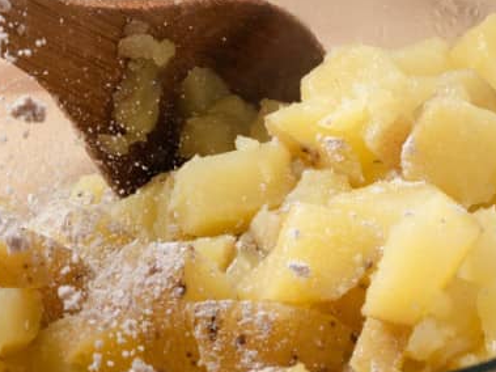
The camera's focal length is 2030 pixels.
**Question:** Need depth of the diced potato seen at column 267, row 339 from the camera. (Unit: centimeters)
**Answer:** 43.0

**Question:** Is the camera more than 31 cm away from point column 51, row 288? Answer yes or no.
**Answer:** yes

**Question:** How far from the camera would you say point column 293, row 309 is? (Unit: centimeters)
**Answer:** 43.5

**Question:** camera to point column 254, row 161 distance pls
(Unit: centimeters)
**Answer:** 48.4

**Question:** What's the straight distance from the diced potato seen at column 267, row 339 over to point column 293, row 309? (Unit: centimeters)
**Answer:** 1.0

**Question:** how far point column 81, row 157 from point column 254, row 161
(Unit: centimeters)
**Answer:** 6.1

